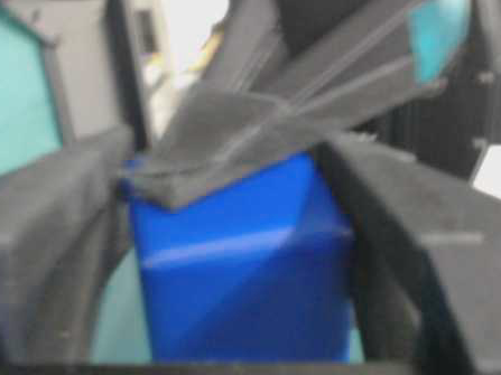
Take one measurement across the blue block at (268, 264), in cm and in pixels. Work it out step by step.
Actual size: about 3.9 cm
Opposite edges: (142, 283), (350, 253)
Size in pixels = sqrt((350 - 142)^2 + (283 - 253)^2) = 210 px
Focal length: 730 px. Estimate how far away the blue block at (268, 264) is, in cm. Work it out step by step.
Distance from the camera = focal length * actual size / size in pixels = 730 * 3.9 / 210 = 13.6 cm
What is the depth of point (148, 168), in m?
0.154
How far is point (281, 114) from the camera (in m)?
0.144
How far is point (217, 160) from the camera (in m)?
0.136
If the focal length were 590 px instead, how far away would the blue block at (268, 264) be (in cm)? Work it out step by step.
Distance from the camera = focal length * actual size / size in pixels = 590 * 3.9 / 210 = 11.0 cm
